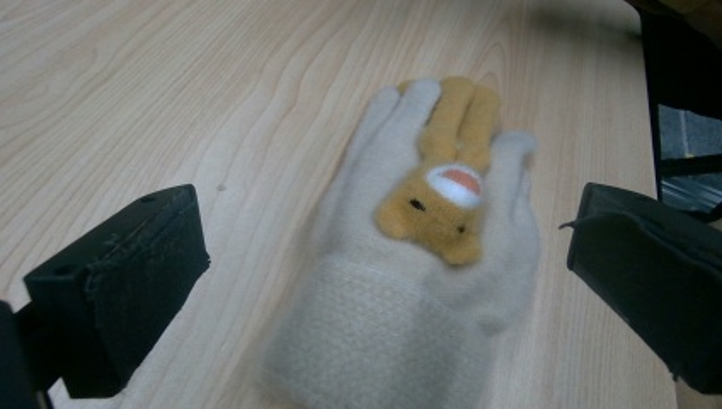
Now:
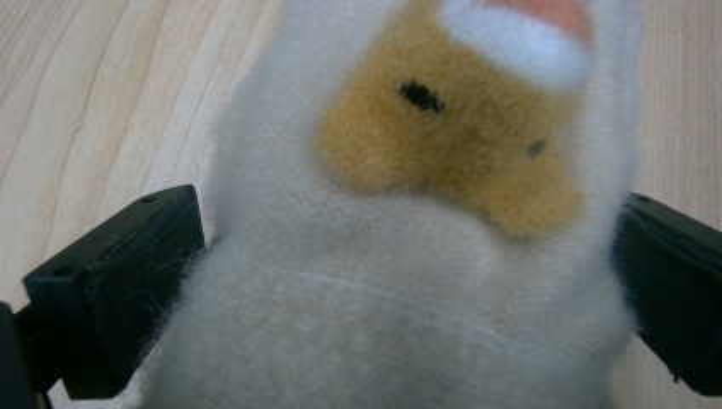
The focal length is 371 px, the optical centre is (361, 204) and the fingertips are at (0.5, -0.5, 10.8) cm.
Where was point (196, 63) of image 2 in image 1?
[291, 164]
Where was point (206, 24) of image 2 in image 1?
[298, 143]
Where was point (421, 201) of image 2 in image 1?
[415, 245]
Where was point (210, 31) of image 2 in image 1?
[299, 147]
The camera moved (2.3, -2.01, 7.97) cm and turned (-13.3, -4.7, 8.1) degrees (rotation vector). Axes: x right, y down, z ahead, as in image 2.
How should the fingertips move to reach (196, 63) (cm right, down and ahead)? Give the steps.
Match in image 1: (291, 164)
Lens distortion: small
Without the rotation = (291, 164) rotated by (13.3, 4.7, -8.1) degrees = (308, 83)
Parallax in x = 308 - 196 = 112 px
Pixels from centre = 308 - 361 = -53 px
Depth = (focal length × move right - pixels from centre × move ahead) / parallax = (371 × 2.3 - (-53) × 7.97) / 112 = (853.3 - (-422.41)) / 112 = 1275.71 / 112 = 11.4 cm
Right of the camera = (x - centre x) × depth / focal length = (196 - 361) × 11.4 / 371 = -5.1 cm
Down from the camera = (y - centre y) × depth / focal length = (63 - 204) × 11.4 / 371 = -4.3 cm
Offset = (right, down, depth) - fingertips = (-5.1, -4.3, 11.4) - (0.5, -0.5, 10.8) = (-5.6, -3.8, 0.6) cm
Between the fingers? no
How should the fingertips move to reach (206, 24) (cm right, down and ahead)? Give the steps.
Match in image 1: (298, 143)
Lens distortion: small
Without the rotation = (298, 143) rotated by (13.3, 4.7, -8.1) degrees = (311, 59)
Parallax in x = 311 - 206 = 105 px
Pixels from centre = 311 - 361 = -50 px
Depth = (focal length × move right - pixels from centre × move ahead) / parallax = (371 × 2.3 - (-50) × 7.97) / 105 = (853.3 - (-398.5)) / 105 = 1251.8 / 105 = 11.9 cm
Right of the camera = (x - centre x) × depth / focal length = (206 - 361) × 11.9 / 371 = -5.0 cm
Down from the camera = (y - centre y) × depth / focal length = (24 - 204) × 11.9 / 371 = -5.8 cm
Offset = (right, down, depth) - fingertips = (-5.0, -5.8, 11.9) - (0.5, -0.5, 10.8) = (-5.5, -5.3, 1.1) cm
Between the fingers? no
